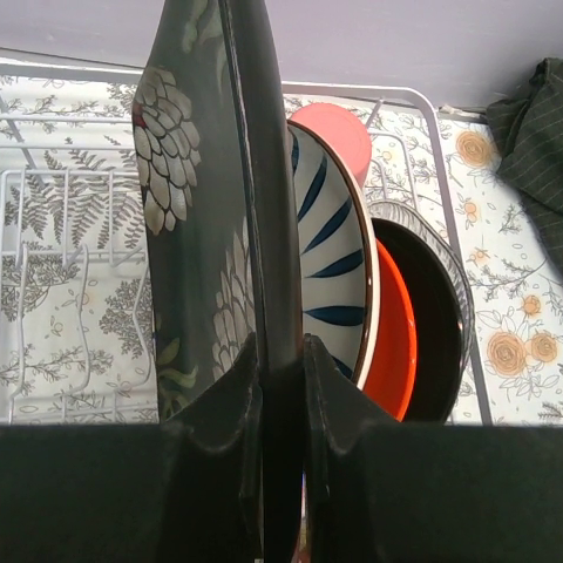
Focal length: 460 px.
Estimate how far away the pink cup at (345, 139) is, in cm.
27.2
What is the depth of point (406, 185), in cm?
42.8
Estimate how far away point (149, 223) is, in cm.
25.8
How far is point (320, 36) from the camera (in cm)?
39.1
